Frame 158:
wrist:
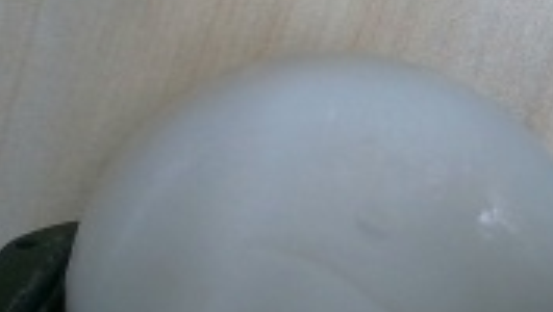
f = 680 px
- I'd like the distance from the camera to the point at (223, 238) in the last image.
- Depth: 7.0 cm.
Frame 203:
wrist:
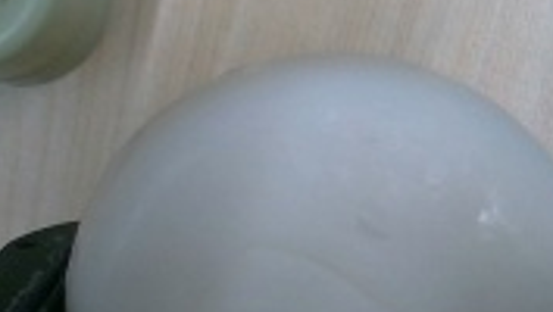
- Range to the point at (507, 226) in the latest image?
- Approximately 7.2 cm.
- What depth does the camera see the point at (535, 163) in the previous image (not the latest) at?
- I'd estimate 7.6 cm.
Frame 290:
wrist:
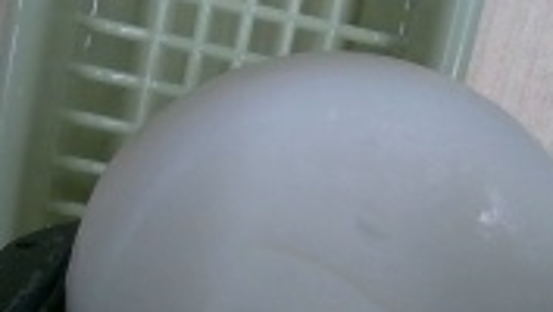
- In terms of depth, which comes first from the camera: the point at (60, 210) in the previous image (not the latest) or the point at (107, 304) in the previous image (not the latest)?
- The closer one is the point at (107, 304) in the previous image (not the latest).
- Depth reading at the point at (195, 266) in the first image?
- It's roughly 7.0 cm from the lens.
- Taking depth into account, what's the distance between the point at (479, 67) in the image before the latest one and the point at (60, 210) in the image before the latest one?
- roughly 10.0 cm
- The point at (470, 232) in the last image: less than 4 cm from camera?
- No
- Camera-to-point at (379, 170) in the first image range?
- Approximately 7.0 cm.
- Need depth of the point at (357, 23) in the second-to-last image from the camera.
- 15.3 cm or so.
